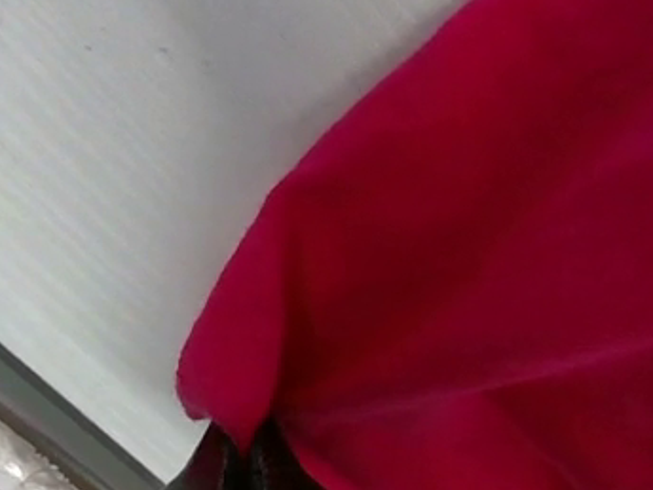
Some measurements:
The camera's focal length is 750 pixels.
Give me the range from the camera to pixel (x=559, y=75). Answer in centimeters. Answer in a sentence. The distance between the lens and pixel (x=559, y=75) is 10.9 cm.
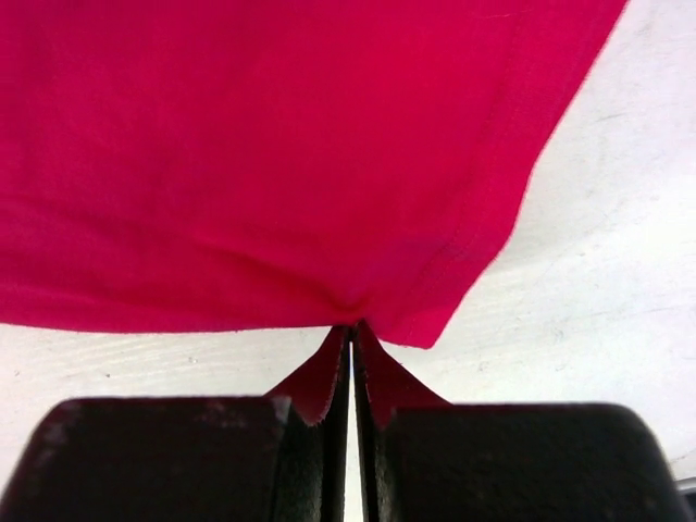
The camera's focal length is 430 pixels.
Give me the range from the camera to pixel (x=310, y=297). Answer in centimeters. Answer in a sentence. The distance between the lens and pixel (x=310, y=297) is 15.0 cm.
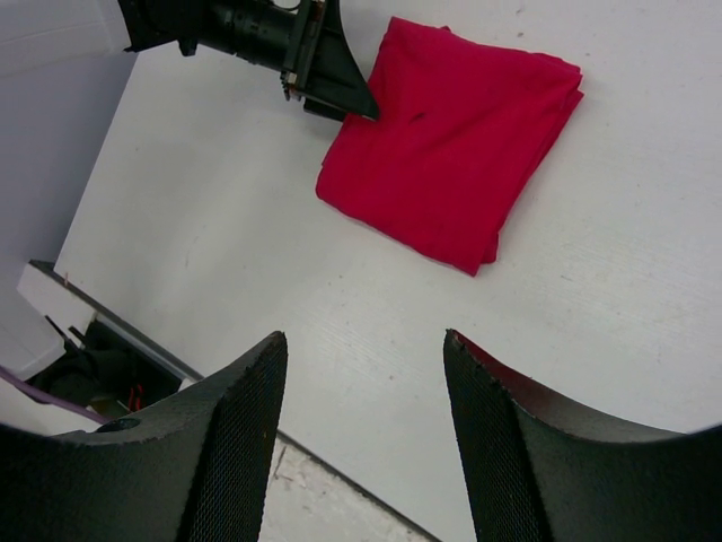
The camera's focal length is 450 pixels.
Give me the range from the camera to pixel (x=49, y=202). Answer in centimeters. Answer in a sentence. The distance between the lens and pixel (x=49, y=202) is 71.1 cm.
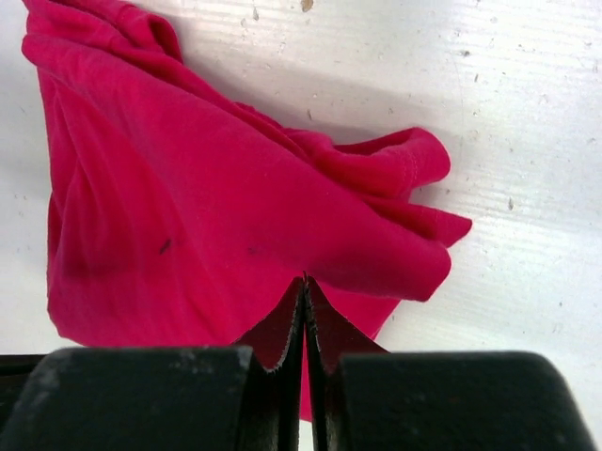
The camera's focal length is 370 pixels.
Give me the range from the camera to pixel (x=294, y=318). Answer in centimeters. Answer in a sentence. The distance between the lens and pixel (x=294, y=318) is 9.9 cm.
